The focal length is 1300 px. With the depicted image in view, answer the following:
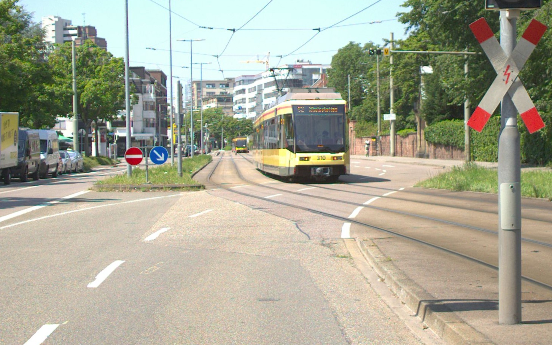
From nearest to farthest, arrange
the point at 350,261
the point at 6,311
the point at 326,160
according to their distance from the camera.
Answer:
the point at 6,311, the point at 350,261, the point at 326,160

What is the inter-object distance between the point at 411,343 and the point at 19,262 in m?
7.89

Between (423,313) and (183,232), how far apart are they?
10.1 m

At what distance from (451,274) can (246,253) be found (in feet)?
14.1

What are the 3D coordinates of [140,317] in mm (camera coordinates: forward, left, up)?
(11195, 1165, -1238)

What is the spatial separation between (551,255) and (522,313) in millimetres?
6452

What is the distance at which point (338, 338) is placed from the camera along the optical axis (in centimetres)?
998

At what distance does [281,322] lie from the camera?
421 inches

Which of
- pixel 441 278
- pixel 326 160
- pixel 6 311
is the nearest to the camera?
pixel 6 311

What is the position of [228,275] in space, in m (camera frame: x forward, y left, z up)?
(14.45, 0.53, -1.14)

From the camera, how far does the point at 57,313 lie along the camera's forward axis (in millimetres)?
11439

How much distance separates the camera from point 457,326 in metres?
9.81

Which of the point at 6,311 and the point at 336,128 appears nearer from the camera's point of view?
the point at 6,311

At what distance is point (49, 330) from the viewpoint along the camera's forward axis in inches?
408

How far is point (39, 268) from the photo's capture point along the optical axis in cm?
1571

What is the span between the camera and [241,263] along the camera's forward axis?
15.8m

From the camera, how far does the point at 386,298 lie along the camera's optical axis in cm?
1223

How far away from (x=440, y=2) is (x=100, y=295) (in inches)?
1708

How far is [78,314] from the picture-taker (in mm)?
11378

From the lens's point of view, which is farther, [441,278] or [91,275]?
[91,275]

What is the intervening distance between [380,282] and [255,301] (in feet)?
6.64

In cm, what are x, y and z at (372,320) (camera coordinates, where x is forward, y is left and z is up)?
(1074, -79, -121)

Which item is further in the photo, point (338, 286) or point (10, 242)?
point (10, 242)
